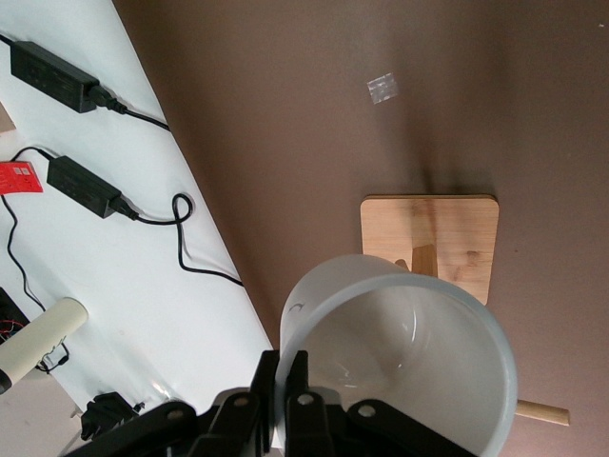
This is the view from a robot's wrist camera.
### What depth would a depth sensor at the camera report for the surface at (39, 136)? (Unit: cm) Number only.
55.9

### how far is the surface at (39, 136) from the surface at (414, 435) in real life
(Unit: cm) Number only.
66.7

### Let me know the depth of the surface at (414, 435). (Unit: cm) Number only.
9.7

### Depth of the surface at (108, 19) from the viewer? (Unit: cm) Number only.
44.1

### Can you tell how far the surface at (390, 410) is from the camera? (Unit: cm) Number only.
11.0

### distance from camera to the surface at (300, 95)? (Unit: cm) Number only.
42.4

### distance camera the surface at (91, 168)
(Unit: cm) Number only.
56.2

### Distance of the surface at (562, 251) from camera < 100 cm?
Yes.

